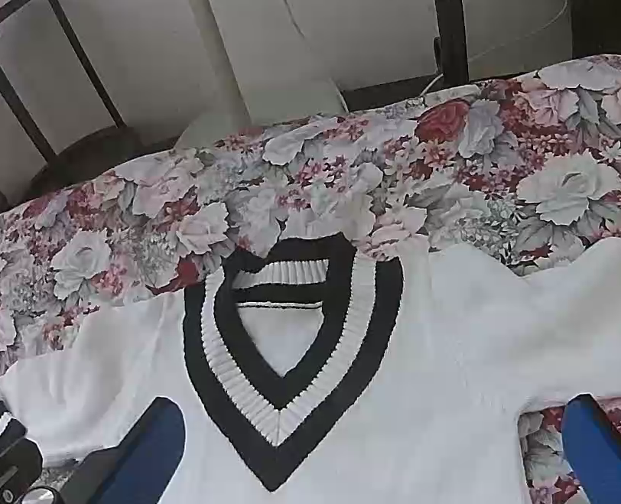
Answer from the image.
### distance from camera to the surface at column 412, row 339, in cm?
34.8 centimeters

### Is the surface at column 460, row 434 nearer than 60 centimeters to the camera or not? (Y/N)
Y

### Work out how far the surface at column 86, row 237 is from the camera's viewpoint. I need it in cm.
56.7 centimeters

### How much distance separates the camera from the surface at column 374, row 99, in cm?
86.6 centimeters

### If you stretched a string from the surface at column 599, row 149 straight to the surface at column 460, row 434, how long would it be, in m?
0.316 meters

